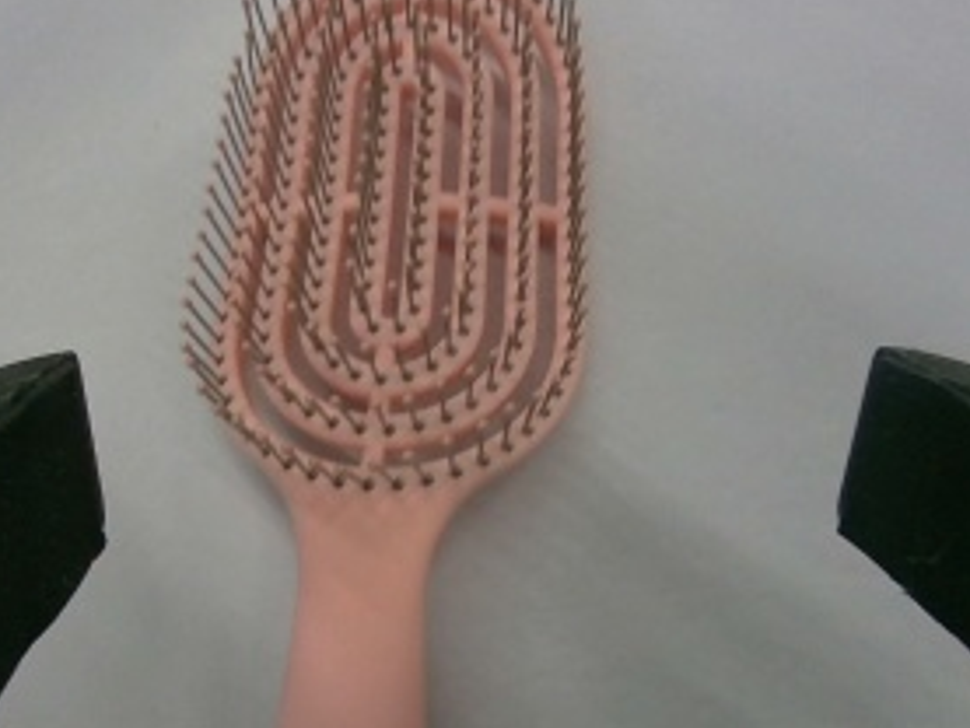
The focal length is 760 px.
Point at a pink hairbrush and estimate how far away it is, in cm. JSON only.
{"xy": [386, 302], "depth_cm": 15.3}
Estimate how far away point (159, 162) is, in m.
0.17
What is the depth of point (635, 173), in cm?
16.2
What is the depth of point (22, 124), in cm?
18.0
